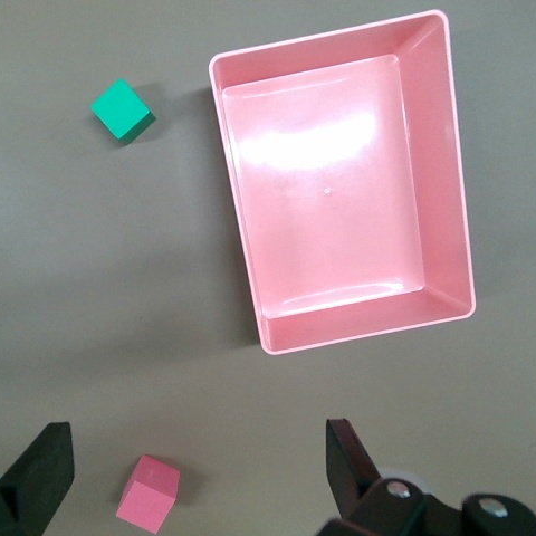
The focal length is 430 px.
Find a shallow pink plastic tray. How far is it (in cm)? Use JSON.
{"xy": [338, 120], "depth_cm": 53.0}
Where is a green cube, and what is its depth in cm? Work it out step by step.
Position in the image: (120, 108)
Edge pixels: (106, 127), (139, 98)
Apparent span = √((139 - 106)² + (127 - 98)²) = 44 px
Actual span ≈ 4.9 cm
Distance = focal length · actual span / apparent span = 430 · 4.9 / 44 = 47.9 cm
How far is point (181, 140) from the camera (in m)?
0.53
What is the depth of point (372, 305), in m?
0.55
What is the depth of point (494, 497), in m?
0.10
